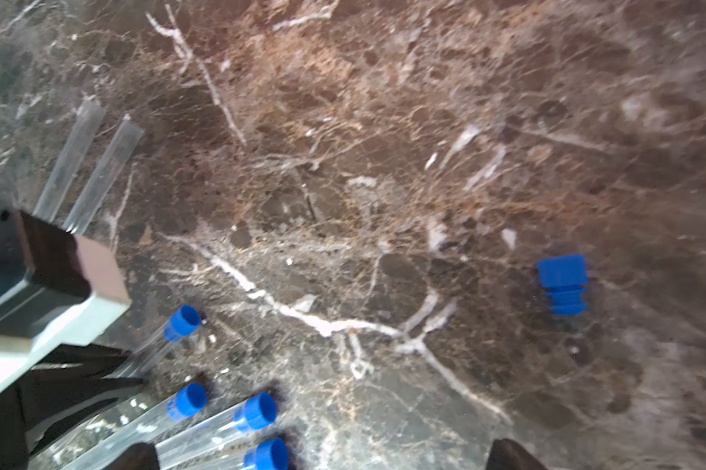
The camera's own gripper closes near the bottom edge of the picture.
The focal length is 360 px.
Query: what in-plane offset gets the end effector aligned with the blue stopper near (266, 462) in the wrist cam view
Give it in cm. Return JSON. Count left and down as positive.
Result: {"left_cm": 2.5, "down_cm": 7.4}
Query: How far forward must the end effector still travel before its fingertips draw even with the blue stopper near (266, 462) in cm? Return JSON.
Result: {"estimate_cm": 5.1}
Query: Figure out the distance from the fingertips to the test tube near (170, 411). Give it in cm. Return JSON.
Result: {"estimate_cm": 14.4}
